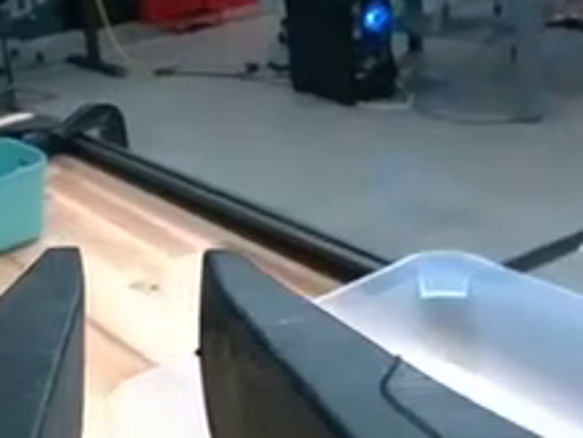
The 3D distance between the spot at pixel (x=573, y=104) and the spot at pixel (x=207, y=62) comes to 1.96 m.
The spot at pixel (x=462, y=133) and the spot at pixel (x=98, y=3) differ in depth, and the closer of them is the spot at pixel (x=462, y=133).
Relative to the camera, the spot at pixel (x=573, y=104) sits at a depth of 3.75 m.
For the spot at pixel (x=476, y=418) versus the spot at pixel (x=230, y=91), the deeper object is the spot at pixel (x=230, y=91).
